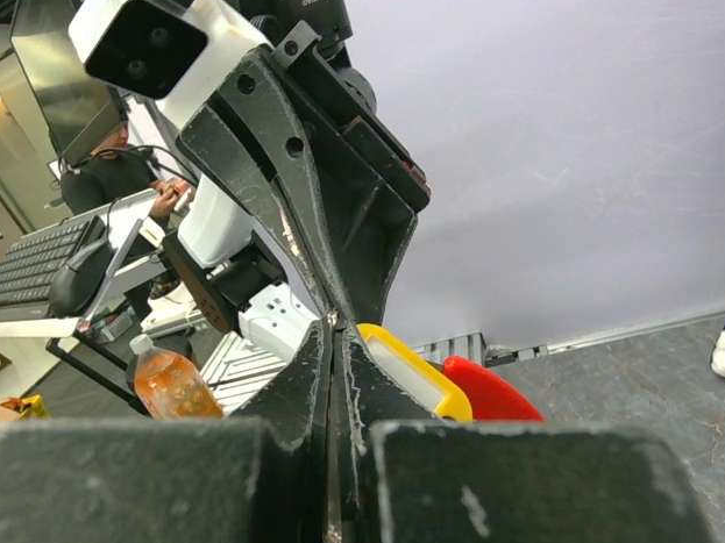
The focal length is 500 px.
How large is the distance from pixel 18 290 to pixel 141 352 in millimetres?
192

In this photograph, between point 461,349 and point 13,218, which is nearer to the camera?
point 461,349

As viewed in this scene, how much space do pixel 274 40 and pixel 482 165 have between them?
45.9 cm

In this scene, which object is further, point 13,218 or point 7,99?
point 13,218

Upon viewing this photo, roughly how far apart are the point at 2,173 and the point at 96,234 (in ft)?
15.886

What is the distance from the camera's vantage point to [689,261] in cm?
67.5

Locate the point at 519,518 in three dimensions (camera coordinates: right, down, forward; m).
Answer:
(0.009, 0.015, 0.030)

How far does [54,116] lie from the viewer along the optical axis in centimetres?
72.6

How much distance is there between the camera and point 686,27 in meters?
0.565

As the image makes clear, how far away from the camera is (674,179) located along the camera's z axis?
0.635 m

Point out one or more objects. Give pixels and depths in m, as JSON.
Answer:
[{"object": "key", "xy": [412, 368], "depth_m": 0.159}]

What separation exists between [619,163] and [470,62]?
0.737 feet

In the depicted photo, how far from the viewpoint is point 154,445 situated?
32mm

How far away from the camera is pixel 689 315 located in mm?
681

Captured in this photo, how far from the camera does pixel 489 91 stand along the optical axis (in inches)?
24.85

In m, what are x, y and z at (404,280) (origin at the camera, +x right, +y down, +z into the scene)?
(0.062, 0.014, 0.770)

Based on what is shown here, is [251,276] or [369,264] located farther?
[251,276]

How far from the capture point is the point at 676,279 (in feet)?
2.256
